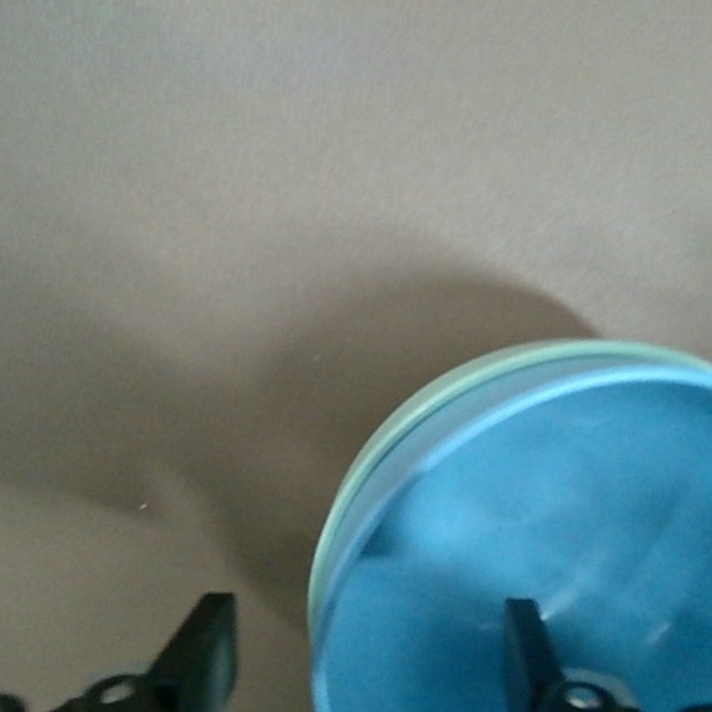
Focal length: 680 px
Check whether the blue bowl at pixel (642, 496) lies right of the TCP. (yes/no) yes
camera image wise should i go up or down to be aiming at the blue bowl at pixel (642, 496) up
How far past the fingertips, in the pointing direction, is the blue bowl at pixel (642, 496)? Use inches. 1.3
